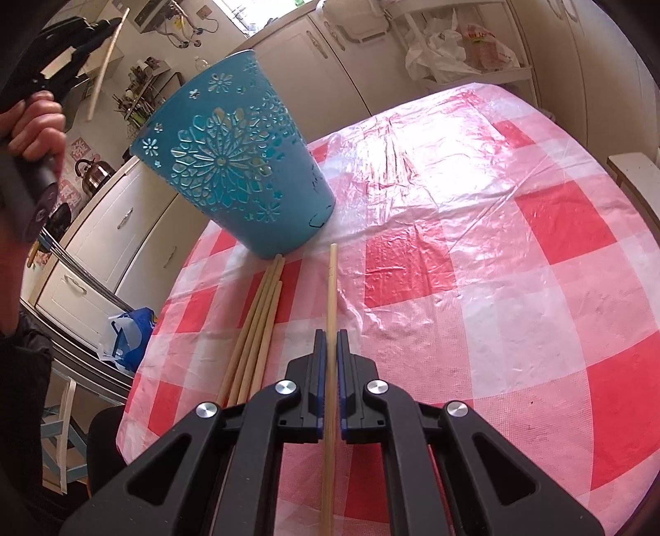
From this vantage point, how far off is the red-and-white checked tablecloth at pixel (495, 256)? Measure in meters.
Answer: about 0.118 meters
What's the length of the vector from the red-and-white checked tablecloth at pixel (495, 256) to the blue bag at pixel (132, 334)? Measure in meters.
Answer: about 0.847 meters
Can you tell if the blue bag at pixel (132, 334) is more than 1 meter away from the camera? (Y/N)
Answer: N
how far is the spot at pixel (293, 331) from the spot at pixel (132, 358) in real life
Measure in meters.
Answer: about 0.693 meters
